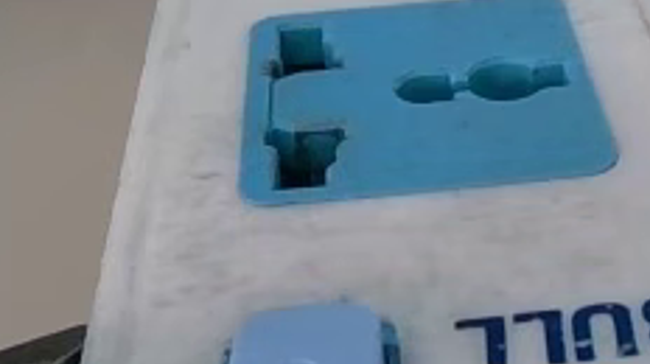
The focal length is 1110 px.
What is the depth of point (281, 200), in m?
0.092
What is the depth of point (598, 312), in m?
0.078
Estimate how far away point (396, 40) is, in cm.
10.9
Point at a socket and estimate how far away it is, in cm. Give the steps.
Location: (399, 99)
Opposite edges: (244, 115), (589, 81)
Size in the image = sqrt((589 - 244)^2 + (115 - 81)^2) = 347 px
Actual size: about 3.2 cm
Distance = focal length * actual size / size in the image = 1110 * 3.2 / 347 = 10.2 cm
